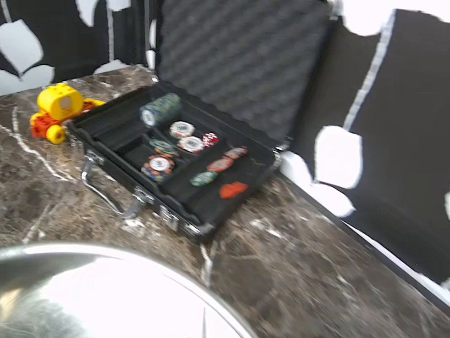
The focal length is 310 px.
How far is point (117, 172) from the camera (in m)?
0.44
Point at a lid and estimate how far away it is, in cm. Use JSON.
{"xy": [242, 27], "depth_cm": 45.5}
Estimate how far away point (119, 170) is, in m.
0.43
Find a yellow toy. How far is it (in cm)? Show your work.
Pixel: (62, 104)
Edges: (51, 142), (75, 90)
Size in the image = √((75 − 51)² + (142 − 90)²) = 57 px
Actual size ≈ 8.8 cm
Depth = focal length × actual size / size in the image = 310 × 8.8 / 57 = 47.9 cm
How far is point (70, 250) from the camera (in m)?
0.18
